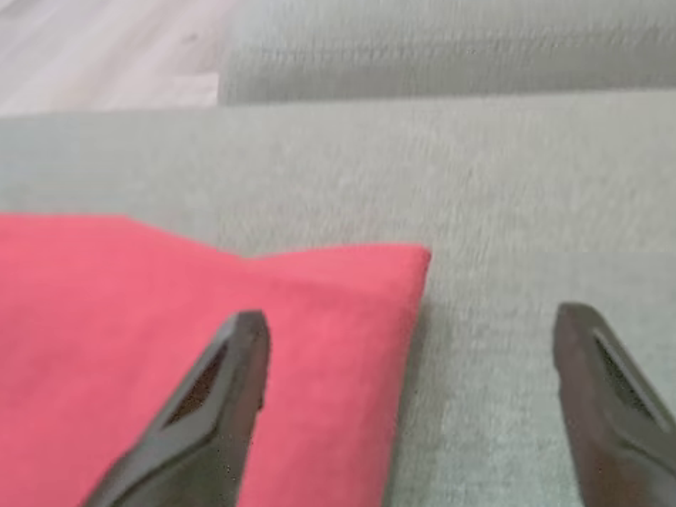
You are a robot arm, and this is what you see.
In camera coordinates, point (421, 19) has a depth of 0.437 metres.
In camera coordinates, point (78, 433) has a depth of 0.144 metres.
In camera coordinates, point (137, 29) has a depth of 1.439 metres.
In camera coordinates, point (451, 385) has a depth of 0.169 metres.
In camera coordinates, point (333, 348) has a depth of 0.152 metres.
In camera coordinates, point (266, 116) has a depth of 0.323 metres.
